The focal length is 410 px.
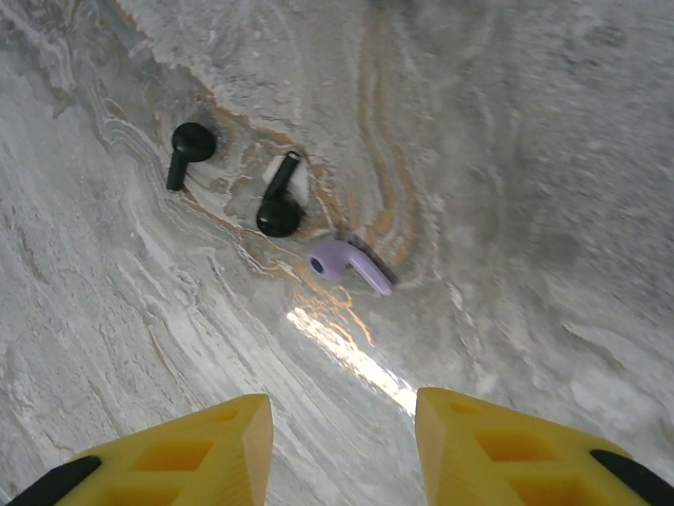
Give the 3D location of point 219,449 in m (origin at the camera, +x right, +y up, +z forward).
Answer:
(-0.019, -0.032, 0.066)

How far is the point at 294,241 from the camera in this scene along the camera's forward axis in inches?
6.43

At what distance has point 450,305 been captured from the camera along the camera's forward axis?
0.144m

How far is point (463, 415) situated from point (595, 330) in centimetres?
7.9

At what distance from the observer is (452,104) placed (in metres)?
0.134

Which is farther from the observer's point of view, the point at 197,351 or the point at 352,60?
the point at 197,351

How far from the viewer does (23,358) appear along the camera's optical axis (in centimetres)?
24.4

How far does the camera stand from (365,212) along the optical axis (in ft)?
0.493

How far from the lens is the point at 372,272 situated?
0.484 feet

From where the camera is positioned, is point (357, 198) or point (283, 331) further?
point (283, 331)

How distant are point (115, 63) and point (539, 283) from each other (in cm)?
19.7

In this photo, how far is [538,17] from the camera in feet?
0.397

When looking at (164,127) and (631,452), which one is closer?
(631,452)

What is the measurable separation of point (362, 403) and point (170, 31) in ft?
0.564

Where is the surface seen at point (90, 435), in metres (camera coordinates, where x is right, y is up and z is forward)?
(-0.141, -0.104, 0.232)

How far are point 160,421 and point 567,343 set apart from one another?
190 millimetres

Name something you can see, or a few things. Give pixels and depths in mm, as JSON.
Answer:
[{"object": "loose lilac earbud", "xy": [342, 260], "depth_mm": 149}]

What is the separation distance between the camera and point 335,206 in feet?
0.506
